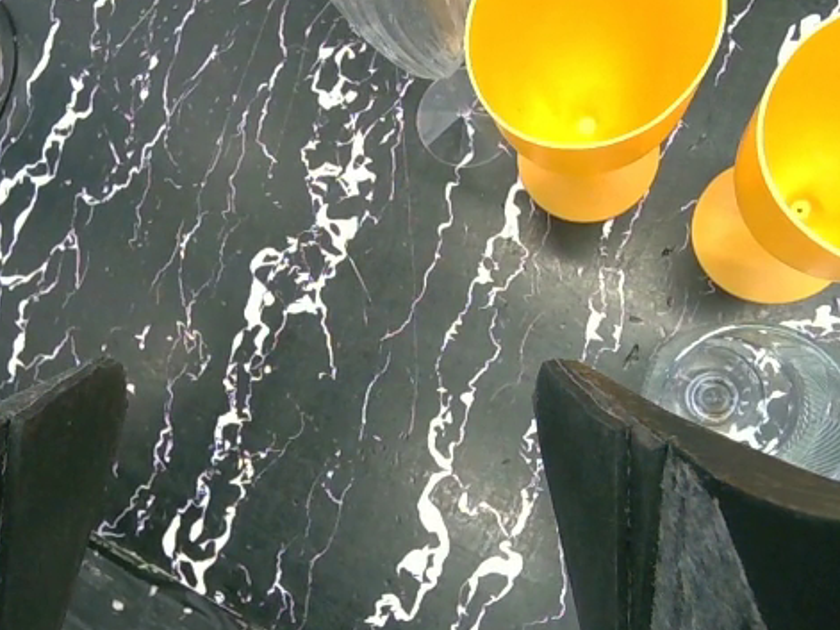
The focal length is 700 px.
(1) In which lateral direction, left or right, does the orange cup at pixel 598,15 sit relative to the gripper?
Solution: right
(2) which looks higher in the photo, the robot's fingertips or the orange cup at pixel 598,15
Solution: the orange cup at pixel 598,15
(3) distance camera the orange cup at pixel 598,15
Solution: 27.9 cm
